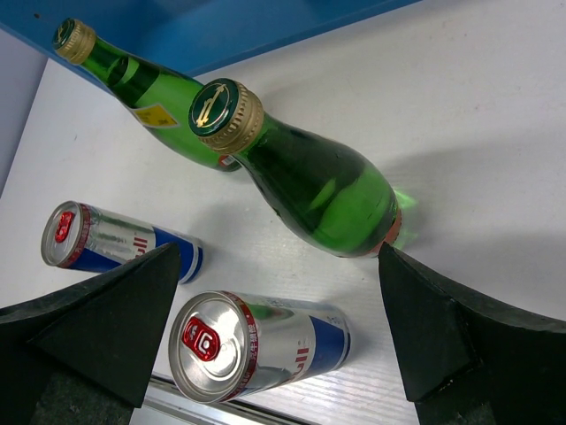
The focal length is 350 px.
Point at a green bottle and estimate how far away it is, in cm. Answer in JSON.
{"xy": [327, 192], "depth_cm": 17.6}
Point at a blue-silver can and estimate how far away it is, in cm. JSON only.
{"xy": [239, 344], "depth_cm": 16.1}
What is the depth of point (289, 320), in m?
0.195
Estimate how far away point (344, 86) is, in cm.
33.4
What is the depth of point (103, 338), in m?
0.091
